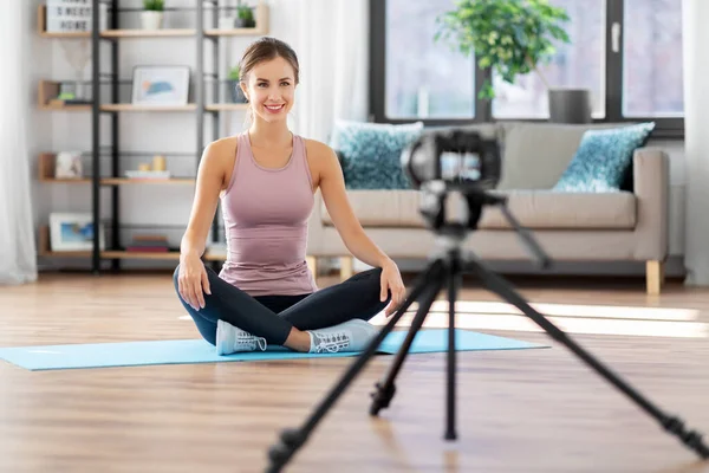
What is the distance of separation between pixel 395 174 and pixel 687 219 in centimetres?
140

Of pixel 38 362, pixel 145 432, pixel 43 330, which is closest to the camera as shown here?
pixel 145 432

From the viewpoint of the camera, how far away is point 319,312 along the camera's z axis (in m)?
2.77

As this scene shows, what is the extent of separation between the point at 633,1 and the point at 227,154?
3520mm

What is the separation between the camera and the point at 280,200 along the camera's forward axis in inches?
111

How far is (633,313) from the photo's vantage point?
12.9 ft

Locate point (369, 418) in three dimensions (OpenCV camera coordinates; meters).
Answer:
(0.03, 0.33, 2.02)

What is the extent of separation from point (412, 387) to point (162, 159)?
12.1 feet

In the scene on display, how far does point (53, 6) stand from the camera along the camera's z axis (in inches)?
227

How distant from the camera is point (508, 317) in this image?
3.79 m

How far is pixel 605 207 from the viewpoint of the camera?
4.74 m

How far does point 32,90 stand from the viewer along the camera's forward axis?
590cm

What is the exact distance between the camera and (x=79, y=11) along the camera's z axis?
5.77 meters

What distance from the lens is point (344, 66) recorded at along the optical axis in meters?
5.78

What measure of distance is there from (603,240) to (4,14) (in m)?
2.97

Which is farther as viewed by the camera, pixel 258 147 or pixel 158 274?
pixel 158 274

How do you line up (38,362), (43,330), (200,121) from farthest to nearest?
(200,121) → (43,330) → (38,362)

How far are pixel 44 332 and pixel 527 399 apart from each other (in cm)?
170

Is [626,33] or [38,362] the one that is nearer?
[38,362]

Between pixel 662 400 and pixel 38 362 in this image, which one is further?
pixel 38 362

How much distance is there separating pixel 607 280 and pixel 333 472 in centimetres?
401

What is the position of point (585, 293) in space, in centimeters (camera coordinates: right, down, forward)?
(98, 24, 474)

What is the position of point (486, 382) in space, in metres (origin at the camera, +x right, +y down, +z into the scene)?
(0.29, 0.32, 2.42)
